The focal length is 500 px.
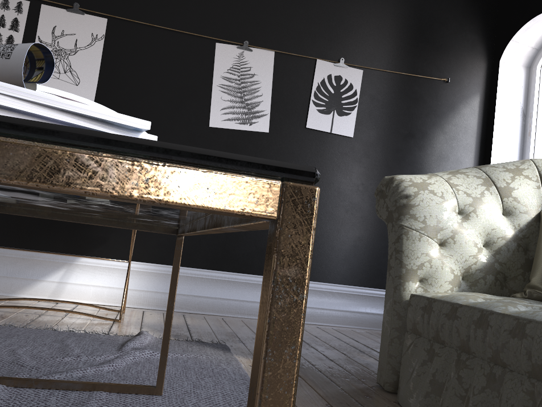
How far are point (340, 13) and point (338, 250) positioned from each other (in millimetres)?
1937

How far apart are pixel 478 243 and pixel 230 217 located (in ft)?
6.36

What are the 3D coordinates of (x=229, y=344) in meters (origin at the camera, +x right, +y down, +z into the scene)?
(-0.22, 0.75, 2.67)

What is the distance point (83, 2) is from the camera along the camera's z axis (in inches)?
146

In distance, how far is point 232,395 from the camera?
1.74 meters

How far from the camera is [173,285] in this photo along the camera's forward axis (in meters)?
1.67

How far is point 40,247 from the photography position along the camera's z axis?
353 centimetres

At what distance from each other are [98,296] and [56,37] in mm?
1876

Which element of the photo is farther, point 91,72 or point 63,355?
point 91,72

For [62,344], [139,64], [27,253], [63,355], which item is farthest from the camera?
[139,64]

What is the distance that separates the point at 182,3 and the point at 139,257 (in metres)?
1.95

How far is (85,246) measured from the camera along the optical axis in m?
3.60

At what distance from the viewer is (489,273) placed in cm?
215

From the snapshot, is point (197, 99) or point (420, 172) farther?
point (420, 172)

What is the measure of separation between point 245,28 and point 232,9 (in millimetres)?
172

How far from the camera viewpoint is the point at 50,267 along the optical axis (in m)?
3.52

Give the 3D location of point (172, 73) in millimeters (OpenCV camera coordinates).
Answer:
(-746, -981, 3822)

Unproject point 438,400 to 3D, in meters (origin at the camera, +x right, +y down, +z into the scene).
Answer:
(0.56, 0.66, 1.68)

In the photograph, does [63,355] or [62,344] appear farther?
[62,344]

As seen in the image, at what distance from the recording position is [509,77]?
4.38m

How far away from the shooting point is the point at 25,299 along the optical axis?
10.4 ft

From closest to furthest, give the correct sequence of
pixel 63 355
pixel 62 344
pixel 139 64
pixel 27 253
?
pixel 63 355
pixel 62 344
pixel 27 253
pixel 139 64

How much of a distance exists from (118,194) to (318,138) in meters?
3.83
